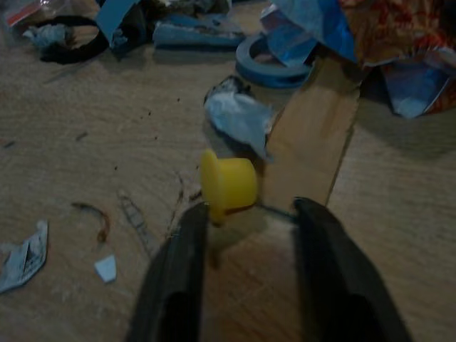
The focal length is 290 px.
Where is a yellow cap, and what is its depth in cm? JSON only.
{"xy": [226, 181], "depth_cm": 11.0}
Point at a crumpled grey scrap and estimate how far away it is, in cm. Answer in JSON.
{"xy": [239, 117], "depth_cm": 12.9}
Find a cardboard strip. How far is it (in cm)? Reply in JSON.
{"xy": [313, 135], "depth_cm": 13.8}
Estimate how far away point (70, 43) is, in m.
0.259
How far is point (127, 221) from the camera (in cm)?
12.7
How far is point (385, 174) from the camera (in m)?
0.122
